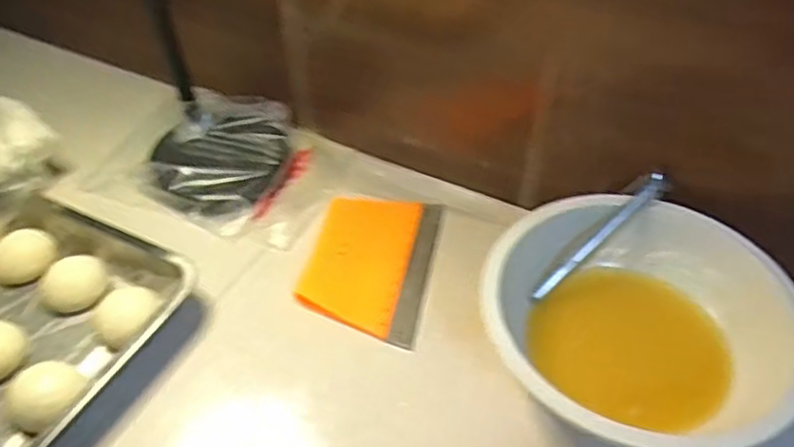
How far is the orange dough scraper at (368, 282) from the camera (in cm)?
70.4
